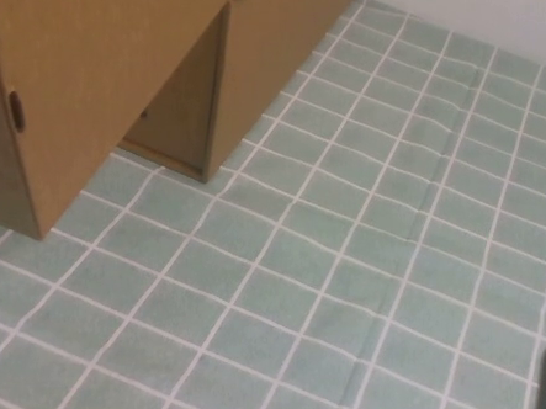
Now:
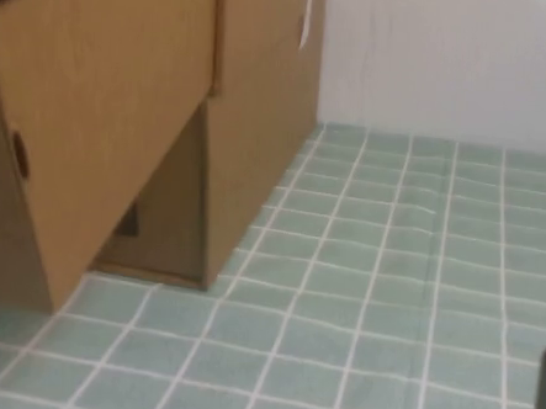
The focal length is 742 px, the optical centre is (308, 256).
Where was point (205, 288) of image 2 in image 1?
[205, 181]
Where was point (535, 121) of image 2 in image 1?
out of view
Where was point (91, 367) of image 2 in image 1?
[84, 248]
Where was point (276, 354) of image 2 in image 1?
[258, 265]
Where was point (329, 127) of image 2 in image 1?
[369, 3]
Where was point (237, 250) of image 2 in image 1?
[244, 141]
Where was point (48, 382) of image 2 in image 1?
[41, 257]
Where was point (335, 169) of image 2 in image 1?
[363, 59]
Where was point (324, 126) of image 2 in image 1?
[364, 0]
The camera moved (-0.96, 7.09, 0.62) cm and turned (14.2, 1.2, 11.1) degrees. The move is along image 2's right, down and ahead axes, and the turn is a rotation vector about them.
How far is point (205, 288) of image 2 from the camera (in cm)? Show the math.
In image 1: (205, 181)
Lens distortion: small
Corrected for the turn = (205, 181) rotated by (-14.2, -1.2, -11.1) degrees = (193, 388)
Disparity in y = 388 - 288 = 100 px
Pixels from centre = 388 - 256 = 132 px
Depth = (focal length * move down - pixels from centre * move ahead) / disparity = (742 * 7.09 - 132 * 0.62) / 100 = (5260.78 - 81.84) / 100 = 5178.94 / 100 = 51.8 cm
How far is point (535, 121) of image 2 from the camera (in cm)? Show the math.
In image 1: out of view, so can't triangulate
Estimated depth ≈ 76.0 cm
